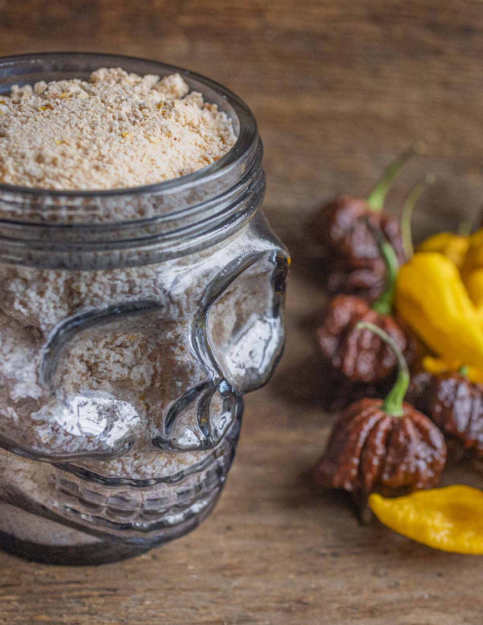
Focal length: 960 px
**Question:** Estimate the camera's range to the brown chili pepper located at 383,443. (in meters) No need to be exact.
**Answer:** 0.22 meters

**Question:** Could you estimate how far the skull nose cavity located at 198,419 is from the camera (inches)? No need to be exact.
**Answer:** 7 inches

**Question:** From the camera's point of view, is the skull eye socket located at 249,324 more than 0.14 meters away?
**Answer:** yes

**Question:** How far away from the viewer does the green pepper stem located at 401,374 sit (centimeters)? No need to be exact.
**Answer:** 22 centimeters

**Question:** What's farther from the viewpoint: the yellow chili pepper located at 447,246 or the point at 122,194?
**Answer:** the yellow chili pepper located at 447,246

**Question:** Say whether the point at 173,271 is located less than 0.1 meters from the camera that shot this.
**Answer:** no

